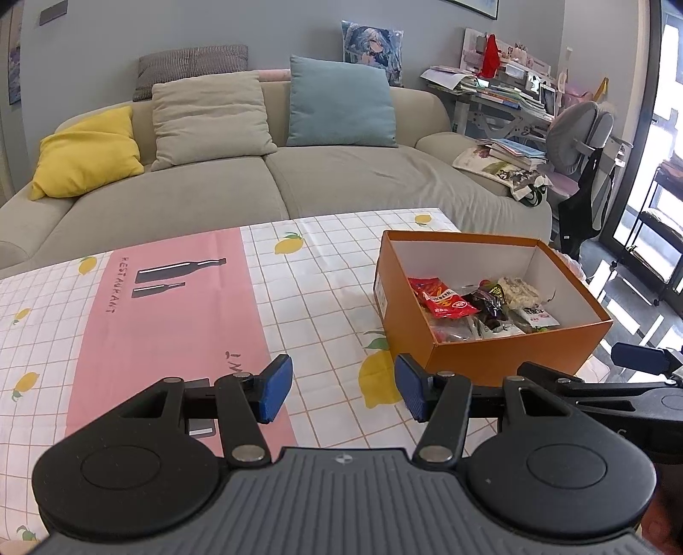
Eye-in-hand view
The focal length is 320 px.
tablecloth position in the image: (170, 308)
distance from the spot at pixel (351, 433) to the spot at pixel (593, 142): 58 inches.
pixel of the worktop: (298, 299)
